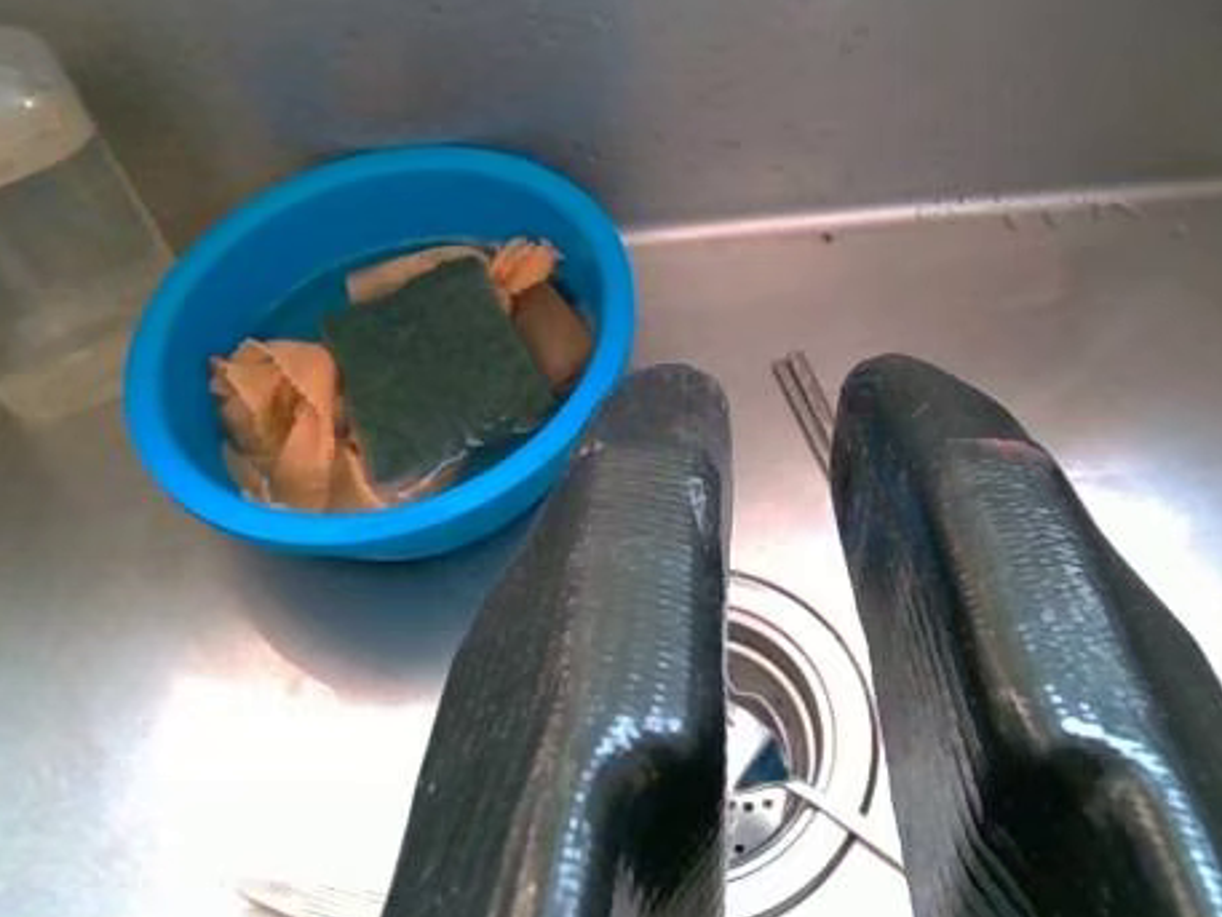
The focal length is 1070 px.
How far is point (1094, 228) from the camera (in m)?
0.431
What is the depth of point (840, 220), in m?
0.436
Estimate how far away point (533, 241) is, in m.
0.396
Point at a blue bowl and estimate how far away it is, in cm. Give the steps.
Location: (260, 276)
Edge pixels: (129, 352), (629, 352)
Size in pixels = 629 - 129 = 500 px
True size: about 16.4 cm
Distance from the camera = focal length * true size / size in pixels = 1070 * 16.4 / 500 = 35.1 cm
